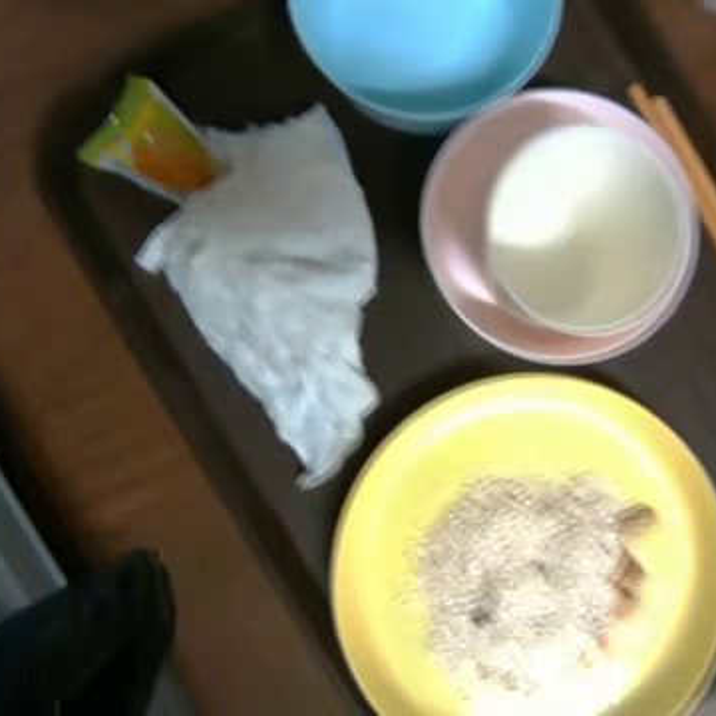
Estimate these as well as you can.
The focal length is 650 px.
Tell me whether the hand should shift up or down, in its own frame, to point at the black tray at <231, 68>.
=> The gripper should go up.
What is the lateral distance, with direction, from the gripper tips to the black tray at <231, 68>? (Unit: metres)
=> 0.111 metres left, roughly.
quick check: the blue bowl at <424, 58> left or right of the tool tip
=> Easy: left.
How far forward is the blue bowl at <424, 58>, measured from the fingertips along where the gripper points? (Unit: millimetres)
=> 265 millimetres more.
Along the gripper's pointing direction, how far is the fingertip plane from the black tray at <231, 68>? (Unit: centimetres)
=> Roughly 28.1 centimetres.
